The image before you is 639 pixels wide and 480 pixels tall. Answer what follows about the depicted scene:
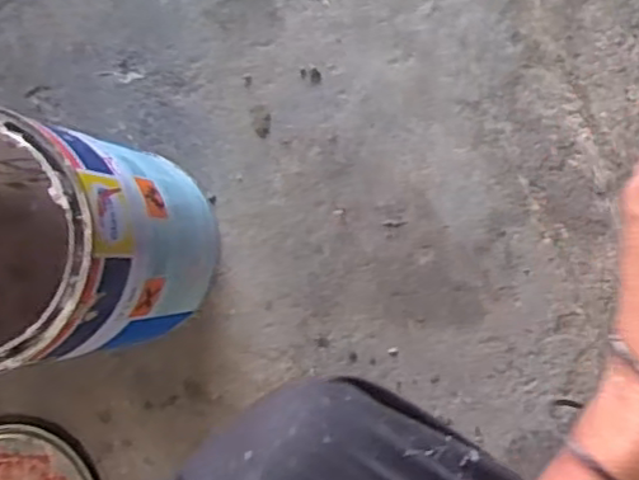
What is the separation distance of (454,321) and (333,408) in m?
0.299

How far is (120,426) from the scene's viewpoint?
683 millimetres

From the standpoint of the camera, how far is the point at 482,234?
62.1 centimetres

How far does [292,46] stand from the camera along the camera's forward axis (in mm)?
655

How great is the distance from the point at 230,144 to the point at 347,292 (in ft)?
0.540

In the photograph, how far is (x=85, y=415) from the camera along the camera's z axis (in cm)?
68.5

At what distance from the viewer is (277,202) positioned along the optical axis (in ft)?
2.143

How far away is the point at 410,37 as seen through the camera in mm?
630

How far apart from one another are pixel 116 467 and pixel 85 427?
4.4 cm

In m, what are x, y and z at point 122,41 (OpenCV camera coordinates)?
(-0.165, -0.172, 0.683)

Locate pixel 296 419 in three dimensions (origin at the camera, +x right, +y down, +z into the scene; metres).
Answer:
(-0.008, 0.079, 0.335)

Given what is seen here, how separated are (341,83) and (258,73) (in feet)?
0.239

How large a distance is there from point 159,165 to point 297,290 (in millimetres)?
150

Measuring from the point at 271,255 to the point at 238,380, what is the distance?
0.113 m

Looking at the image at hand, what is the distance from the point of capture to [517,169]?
62.2 centimetres

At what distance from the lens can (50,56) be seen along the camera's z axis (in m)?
0.708

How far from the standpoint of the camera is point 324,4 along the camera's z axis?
2.126ft

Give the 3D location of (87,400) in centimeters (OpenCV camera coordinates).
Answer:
(-19.5, 13.9, 68.3)
